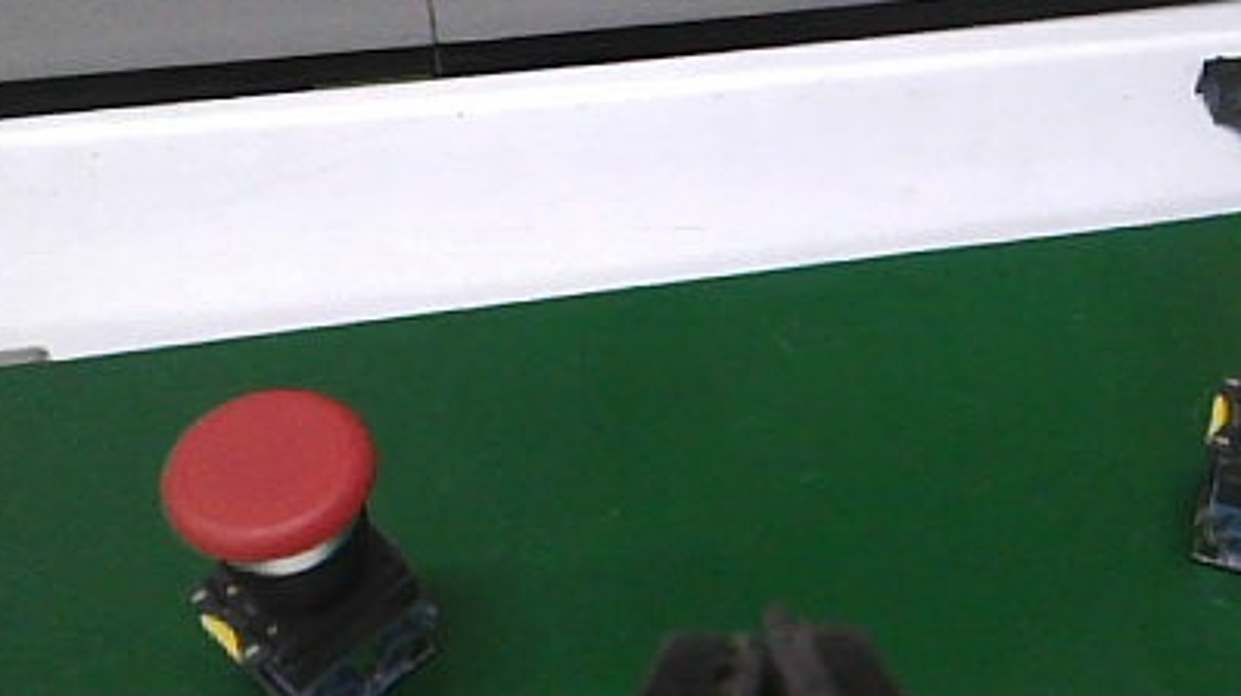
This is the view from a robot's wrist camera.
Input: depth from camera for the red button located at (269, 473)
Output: 28.7 cm
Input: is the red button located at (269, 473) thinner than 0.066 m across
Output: yes
